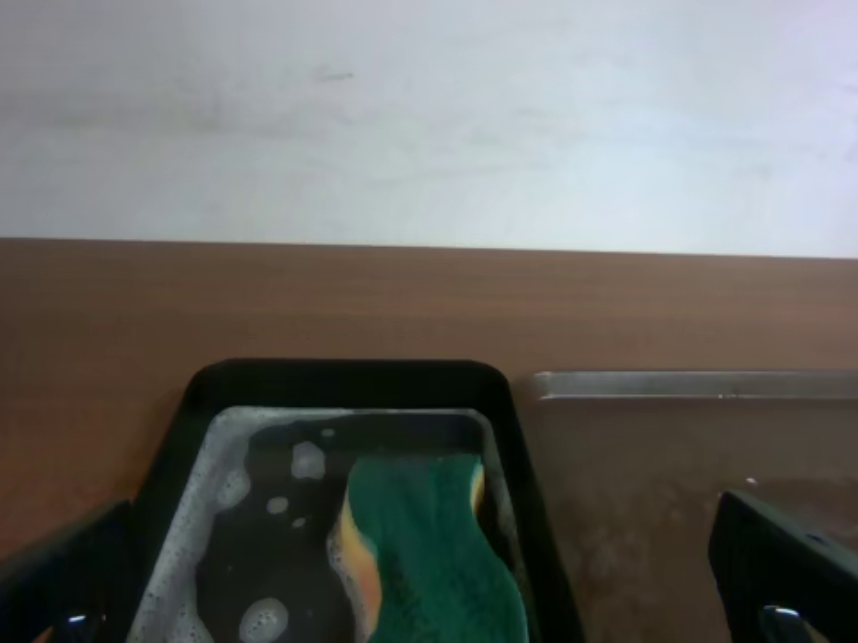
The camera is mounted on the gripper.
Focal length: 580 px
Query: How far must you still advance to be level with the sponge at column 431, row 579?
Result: 3.8 in.
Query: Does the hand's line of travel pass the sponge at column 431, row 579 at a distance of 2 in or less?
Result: no
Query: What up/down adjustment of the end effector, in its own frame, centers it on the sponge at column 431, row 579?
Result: 5.0 in down.
